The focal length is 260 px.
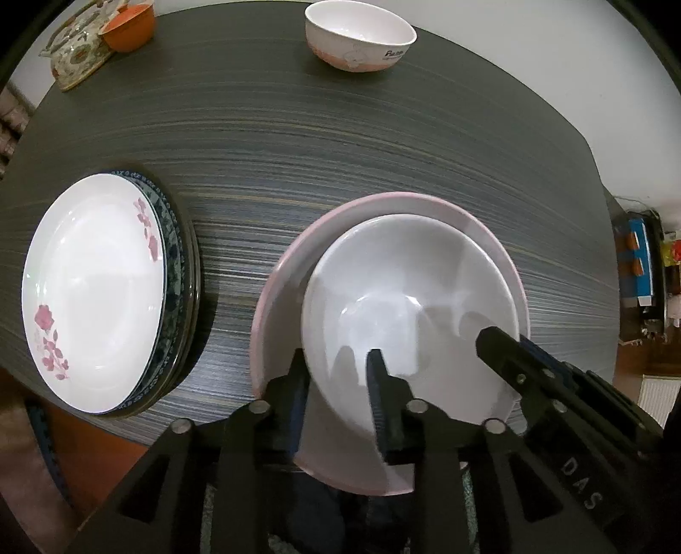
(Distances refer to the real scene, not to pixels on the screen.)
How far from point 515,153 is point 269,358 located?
0.332m

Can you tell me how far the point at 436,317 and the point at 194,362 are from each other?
15.7cm

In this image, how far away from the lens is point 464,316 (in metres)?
0.143

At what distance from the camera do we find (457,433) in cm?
6.6

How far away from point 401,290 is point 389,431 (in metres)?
0.096

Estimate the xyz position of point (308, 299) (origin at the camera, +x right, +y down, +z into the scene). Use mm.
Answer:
(-13, 4, 113)

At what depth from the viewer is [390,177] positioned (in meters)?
0.187

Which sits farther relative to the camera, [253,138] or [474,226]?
[253,138]

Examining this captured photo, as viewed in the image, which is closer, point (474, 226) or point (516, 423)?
point (474, 226)

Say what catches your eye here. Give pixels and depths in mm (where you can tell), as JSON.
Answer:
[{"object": "white bowl", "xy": [404, 264], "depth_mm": 142}, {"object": "orange cup", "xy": [127, 30]}]

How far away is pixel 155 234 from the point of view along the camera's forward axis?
11.8 centimetres

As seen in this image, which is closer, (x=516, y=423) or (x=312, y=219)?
(x=312, y=219)

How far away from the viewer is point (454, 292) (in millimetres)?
143

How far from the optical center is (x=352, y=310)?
15.0 centimetres

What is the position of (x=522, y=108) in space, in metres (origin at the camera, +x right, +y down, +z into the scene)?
(0.280, -0.277, 0.254)

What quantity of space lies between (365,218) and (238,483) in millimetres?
111

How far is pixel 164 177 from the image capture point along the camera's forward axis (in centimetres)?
14.9

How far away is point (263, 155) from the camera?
16.7 cm
